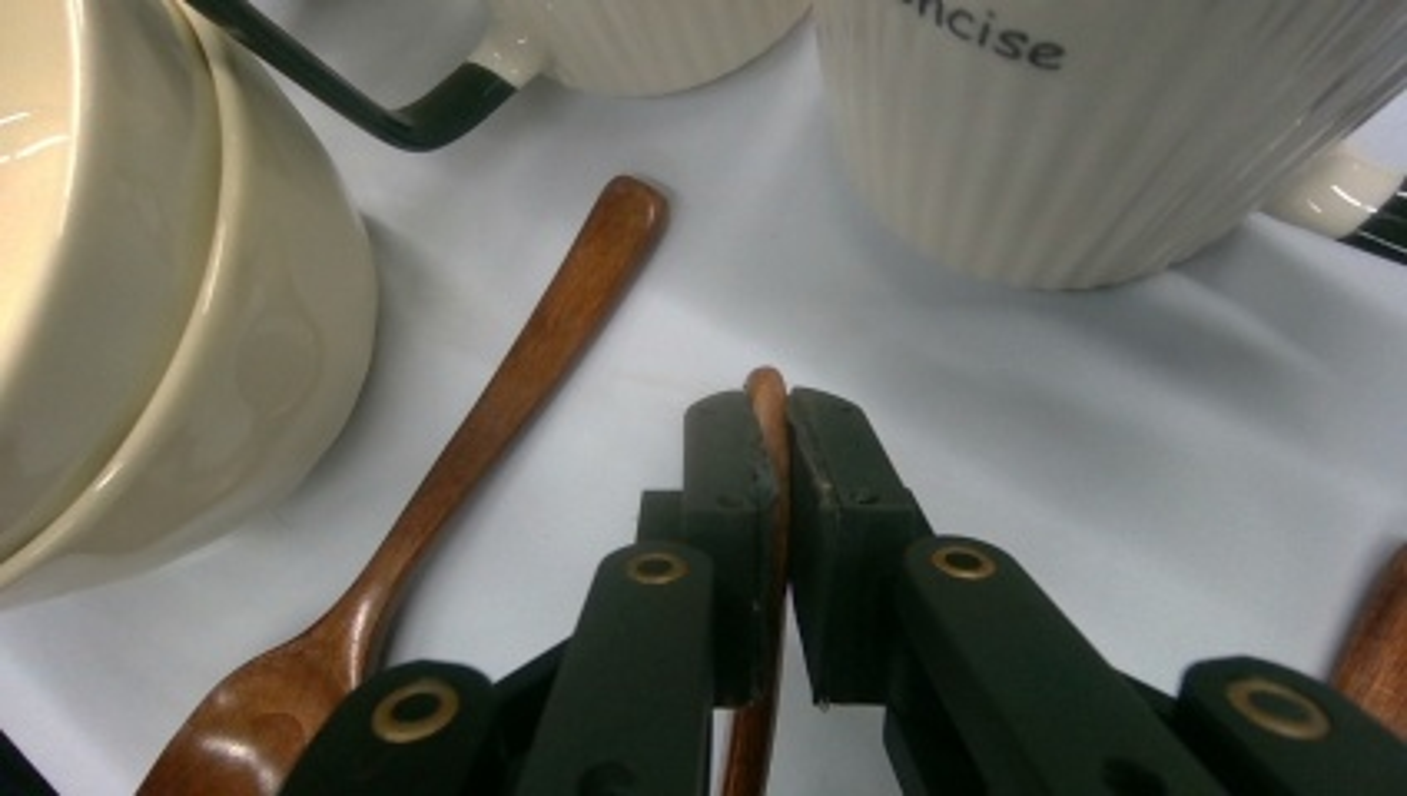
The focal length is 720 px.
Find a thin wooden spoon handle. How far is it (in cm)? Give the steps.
Pixel: (622, 227)
Edges: (354, 640), (648, 187)
Size in pixels = √((648 - 354)² + (640 - 187)²) = 540 px
Physical size ≈ 11.1 cm
Distance from the camera = focal length · physical size / size in pixels = 720 · 11.1 / 540 = 14.8 cm
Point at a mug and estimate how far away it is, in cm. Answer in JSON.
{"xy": [1073, 134], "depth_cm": 8.4}
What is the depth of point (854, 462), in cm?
8.3
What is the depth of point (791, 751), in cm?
13.2
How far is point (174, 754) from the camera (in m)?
0.144
